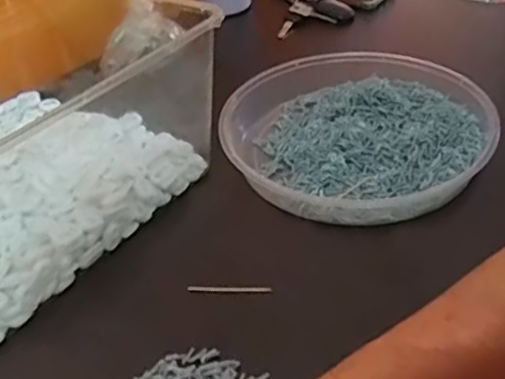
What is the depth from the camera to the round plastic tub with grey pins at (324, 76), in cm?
55.7
